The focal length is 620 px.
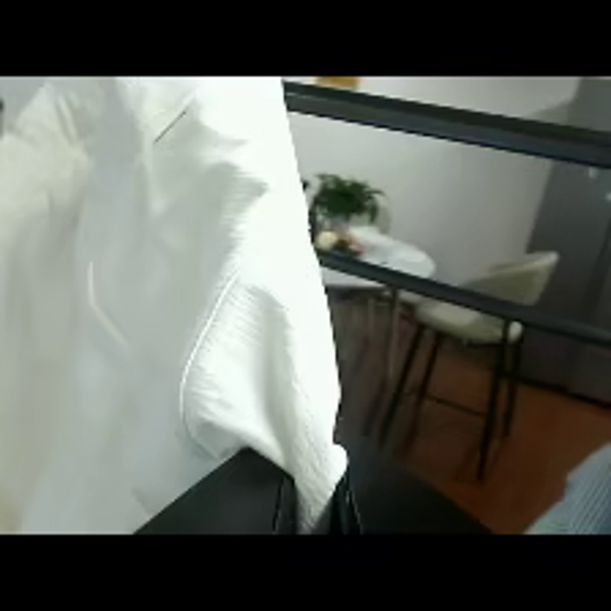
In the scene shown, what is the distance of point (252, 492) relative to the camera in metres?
0.125

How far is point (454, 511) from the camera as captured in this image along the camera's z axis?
0.115m
